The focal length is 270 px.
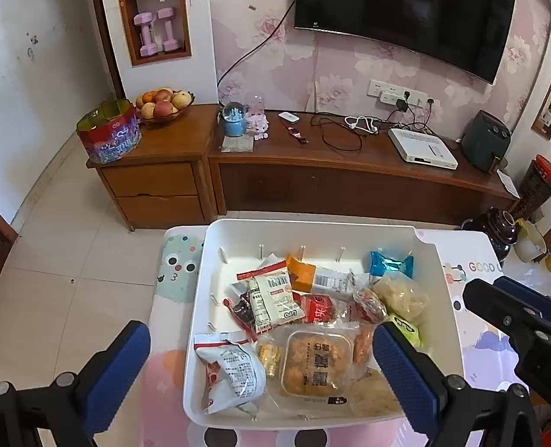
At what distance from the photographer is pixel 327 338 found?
289mm

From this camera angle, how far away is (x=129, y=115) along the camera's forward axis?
79.0 cm

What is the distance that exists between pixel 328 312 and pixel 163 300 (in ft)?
0.752

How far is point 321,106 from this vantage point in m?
1.242

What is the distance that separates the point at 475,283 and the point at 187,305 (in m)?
0.337

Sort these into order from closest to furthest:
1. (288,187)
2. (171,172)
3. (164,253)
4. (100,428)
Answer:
1. (100,428)
2. (164,253)
3. (171,172)
4. (288,187)

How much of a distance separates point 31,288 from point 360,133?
1892 millimetres

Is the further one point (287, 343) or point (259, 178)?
point (259, 178)

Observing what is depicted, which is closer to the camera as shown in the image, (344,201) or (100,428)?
(100,428)

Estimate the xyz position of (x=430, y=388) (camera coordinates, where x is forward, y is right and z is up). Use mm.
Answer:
(61, 50, -50)

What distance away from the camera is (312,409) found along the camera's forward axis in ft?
0.777

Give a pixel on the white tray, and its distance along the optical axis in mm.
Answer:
[200,302], 273 mm

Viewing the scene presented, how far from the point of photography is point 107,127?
0.725 m

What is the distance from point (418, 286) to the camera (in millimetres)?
328

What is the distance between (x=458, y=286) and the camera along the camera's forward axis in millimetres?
377

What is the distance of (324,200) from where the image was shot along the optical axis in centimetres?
122.5

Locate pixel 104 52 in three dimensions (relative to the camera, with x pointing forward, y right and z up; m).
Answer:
(1.829, -1.646, 1.786)

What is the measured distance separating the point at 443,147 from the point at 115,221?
176.2 centimetres
